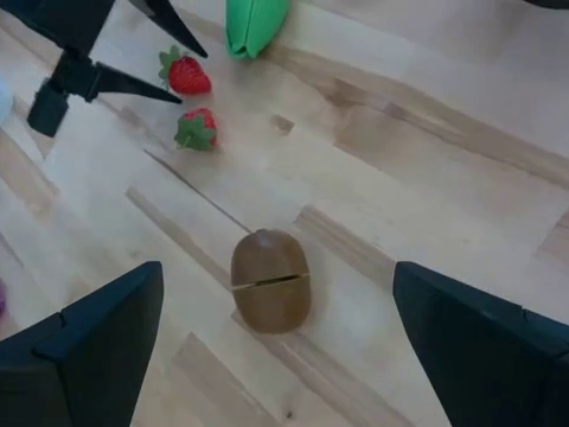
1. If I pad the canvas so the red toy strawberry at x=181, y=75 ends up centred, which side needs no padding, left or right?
right
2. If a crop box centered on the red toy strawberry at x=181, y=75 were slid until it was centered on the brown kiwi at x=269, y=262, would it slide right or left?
right
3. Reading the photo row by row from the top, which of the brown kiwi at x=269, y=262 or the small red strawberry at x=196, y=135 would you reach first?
the small red strawberry
